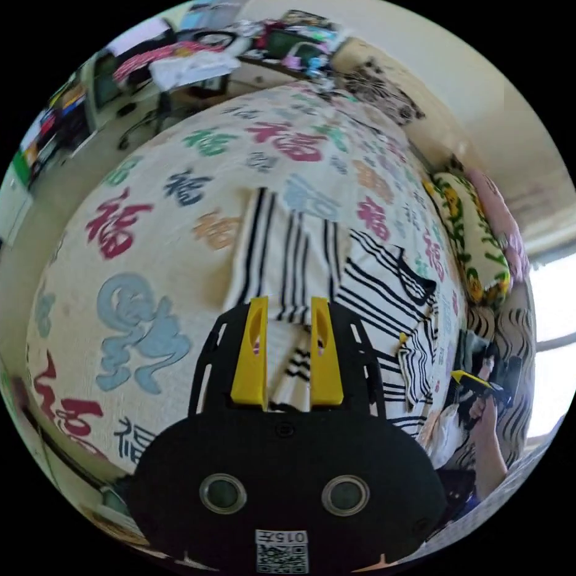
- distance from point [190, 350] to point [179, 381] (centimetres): 4.7
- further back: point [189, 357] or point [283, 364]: point [283, 364]
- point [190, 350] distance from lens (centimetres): 19.2
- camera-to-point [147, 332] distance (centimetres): 17.5
